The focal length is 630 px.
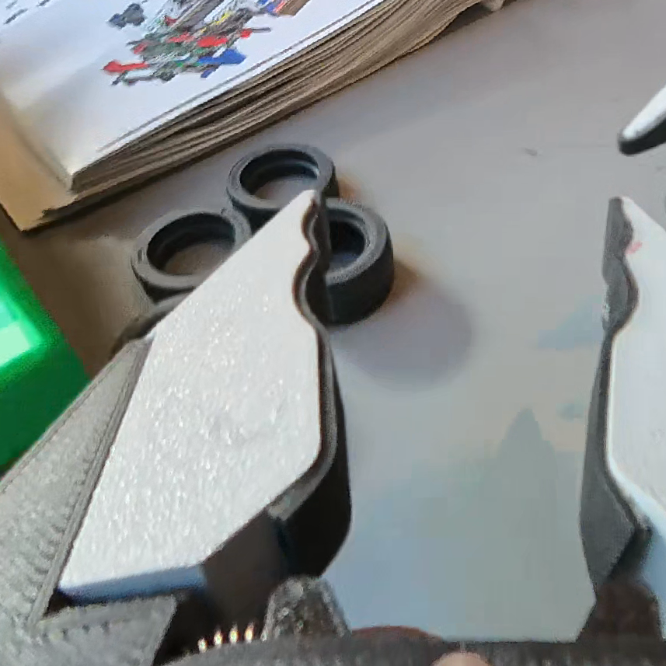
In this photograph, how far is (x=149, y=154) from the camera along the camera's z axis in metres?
0.274

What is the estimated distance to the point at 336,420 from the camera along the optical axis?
0.082 metres

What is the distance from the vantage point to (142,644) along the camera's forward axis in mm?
66

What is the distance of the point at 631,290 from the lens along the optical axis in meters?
0.092

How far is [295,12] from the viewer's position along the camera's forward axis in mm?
299

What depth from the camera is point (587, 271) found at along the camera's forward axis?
0.217 metres

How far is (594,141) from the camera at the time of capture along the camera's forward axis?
10.12 inches

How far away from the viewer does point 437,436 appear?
0.193 meters
